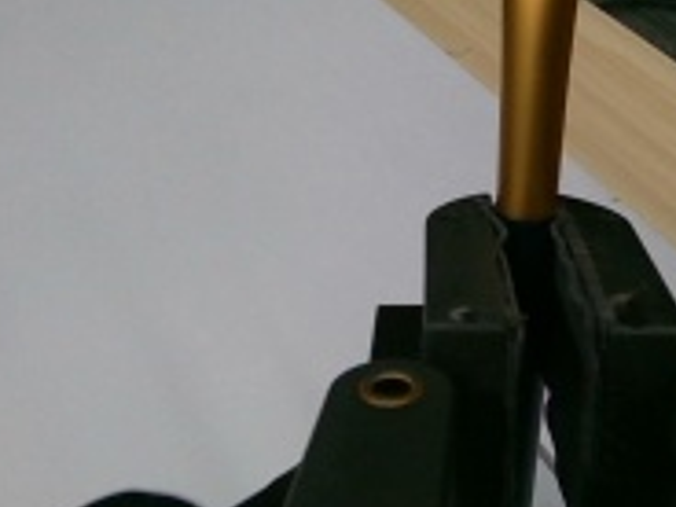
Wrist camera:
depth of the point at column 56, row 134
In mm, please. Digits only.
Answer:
413
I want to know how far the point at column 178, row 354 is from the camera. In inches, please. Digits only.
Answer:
13.0
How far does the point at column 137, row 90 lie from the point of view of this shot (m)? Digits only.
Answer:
0.421
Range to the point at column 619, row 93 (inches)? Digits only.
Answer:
15.5
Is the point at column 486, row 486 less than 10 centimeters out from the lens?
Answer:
Yes.
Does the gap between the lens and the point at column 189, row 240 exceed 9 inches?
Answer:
Yes.
